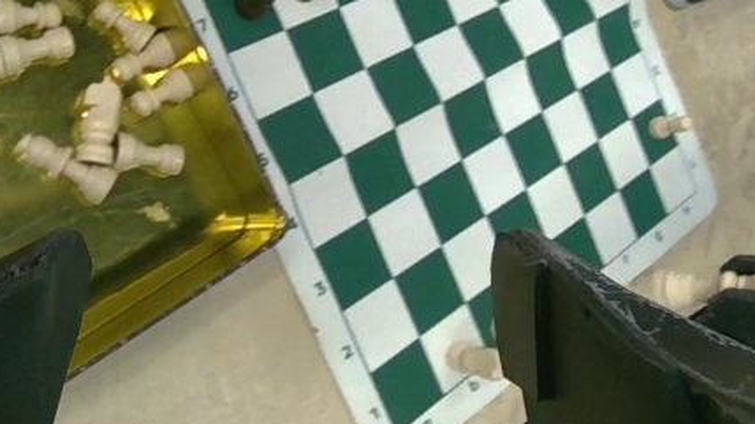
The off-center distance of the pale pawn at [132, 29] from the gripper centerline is 8.6 cm to the left.
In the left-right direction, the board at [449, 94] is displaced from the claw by 7.4 cm to the right.
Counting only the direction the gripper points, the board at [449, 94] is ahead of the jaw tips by 23.2 cm.
